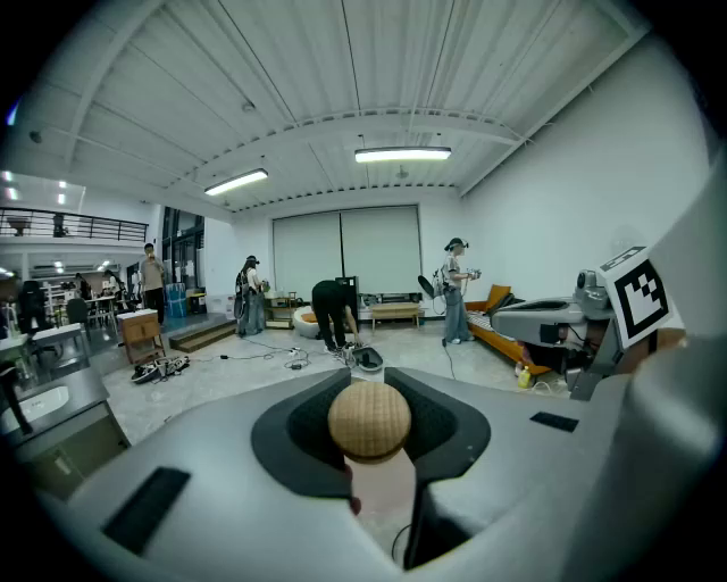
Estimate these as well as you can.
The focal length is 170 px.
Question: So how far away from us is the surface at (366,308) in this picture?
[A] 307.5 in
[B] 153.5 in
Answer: [B] 153.5 in

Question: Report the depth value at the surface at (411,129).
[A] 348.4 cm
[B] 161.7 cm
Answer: [B] 161.7 cm

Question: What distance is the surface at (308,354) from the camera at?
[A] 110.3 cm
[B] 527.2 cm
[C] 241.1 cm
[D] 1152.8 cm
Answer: [C] 241.1 cm

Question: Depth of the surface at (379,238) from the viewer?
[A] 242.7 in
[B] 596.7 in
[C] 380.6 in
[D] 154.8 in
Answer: [D] 154.8 in

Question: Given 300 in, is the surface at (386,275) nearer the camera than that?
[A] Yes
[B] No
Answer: [A] Yes

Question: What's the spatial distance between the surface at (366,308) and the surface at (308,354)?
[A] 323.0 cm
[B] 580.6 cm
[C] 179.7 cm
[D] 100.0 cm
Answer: [C] 179.7 cm

